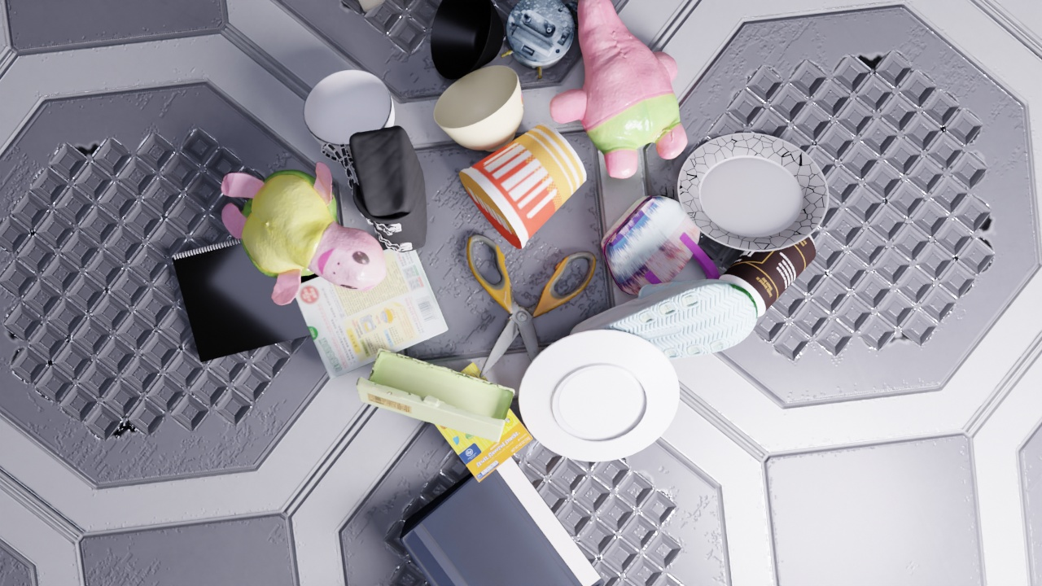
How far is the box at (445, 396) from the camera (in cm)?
94.2
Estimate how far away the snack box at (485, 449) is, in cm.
98.4
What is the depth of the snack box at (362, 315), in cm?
98.9
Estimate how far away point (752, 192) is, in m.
0.963
